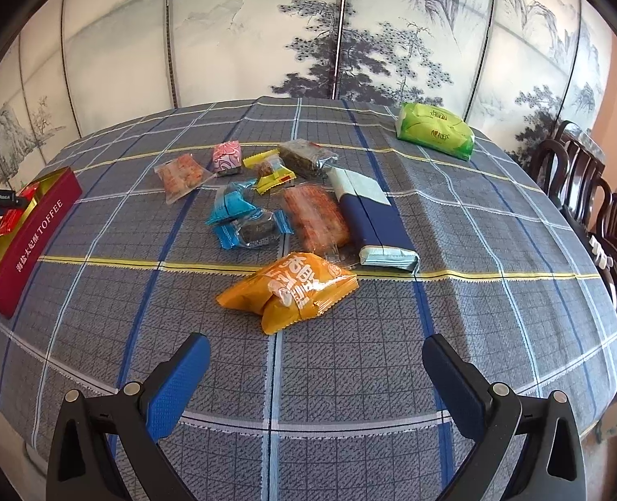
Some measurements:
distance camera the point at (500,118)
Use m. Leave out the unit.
0.650
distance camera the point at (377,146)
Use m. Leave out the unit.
0.345
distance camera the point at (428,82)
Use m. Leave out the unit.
0.595
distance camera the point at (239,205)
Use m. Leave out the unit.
0.206
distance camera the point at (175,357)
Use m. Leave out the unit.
0.078
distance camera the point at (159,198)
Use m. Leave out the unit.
0.243
